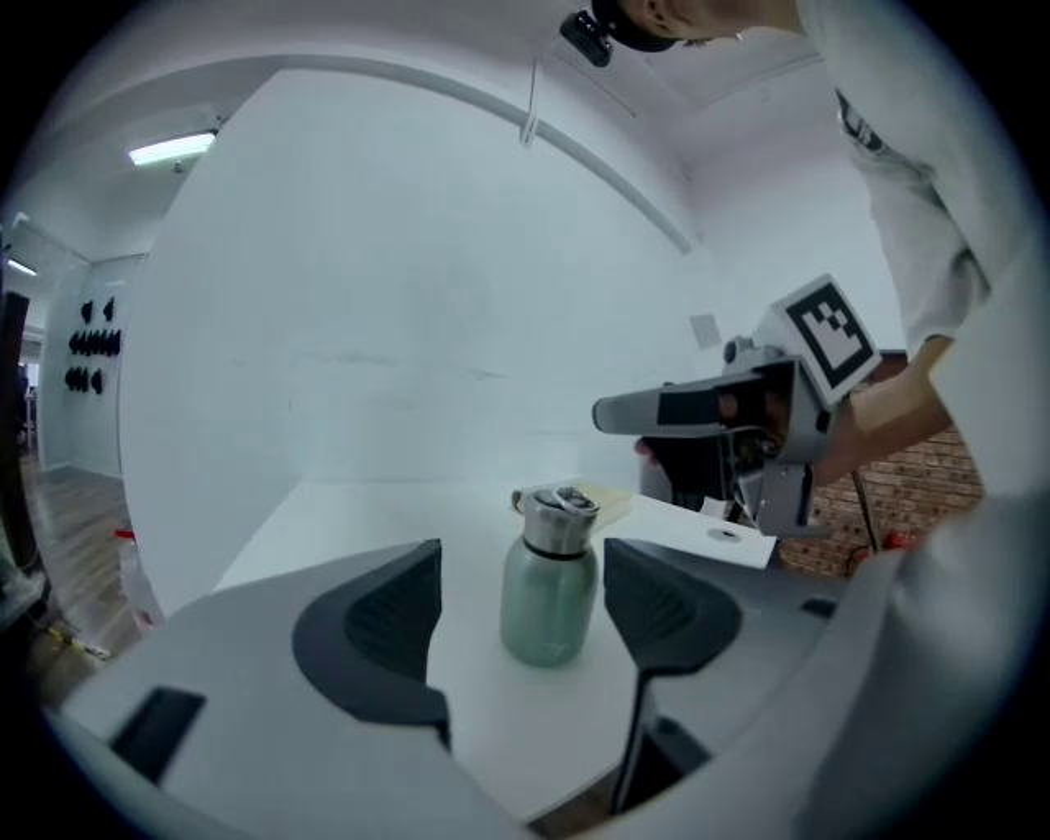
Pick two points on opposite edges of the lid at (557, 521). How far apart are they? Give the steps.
Real size: about 4.5 cm
Endpoints: (525, 521), (593, 521)
Size in pixels = 593 - 525 = 68 px
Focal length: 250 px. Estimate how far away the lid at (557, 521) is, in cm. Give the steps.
Depth = focal length * real size / size in pixels = 250 * 4.5 / 68 = 16.5 cm
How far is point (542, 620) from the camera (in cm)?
14.6
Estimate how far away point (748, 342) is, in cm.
14.6
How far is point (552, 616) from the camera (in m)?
0.144
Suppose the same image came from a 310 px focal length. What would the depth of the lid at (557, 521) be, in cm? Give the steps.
Depth = focal length * real size / size in pixels = 310 * 4.5 / 68 = 20.5 cm
